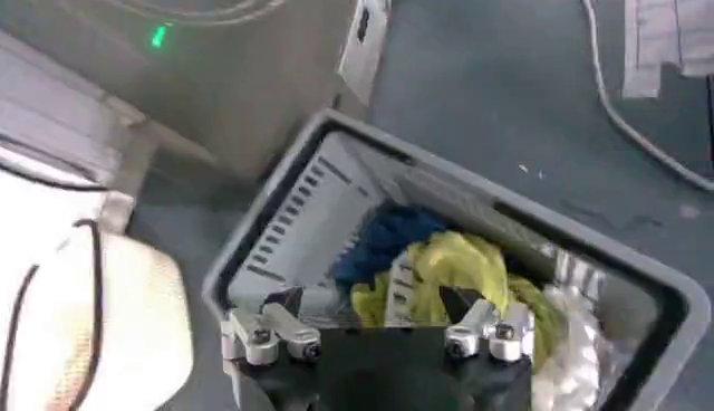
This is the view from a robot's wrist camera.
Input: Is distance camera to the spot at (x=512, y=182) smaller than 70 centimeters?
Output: Yes.
